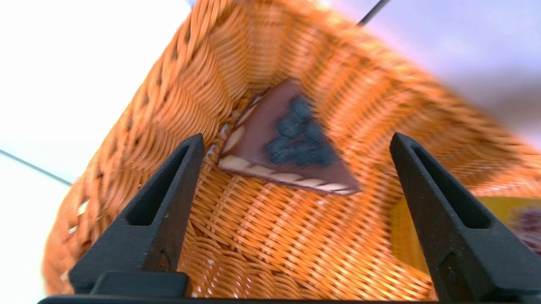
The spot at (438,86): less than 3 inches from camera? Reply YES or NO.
NO
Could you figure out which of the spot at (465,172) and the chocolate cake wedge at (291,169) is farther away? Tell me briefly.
The spot at (465,172) is farther.
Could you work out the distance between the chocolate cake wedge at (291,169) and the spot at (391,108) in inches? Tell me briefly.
About 3.3 inches apart.
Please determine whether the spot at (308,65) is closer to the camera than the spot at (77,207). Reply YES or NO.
NO
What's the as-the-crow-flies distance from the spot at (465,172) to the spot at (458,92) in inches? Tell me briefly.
It's about 2.8 inches.
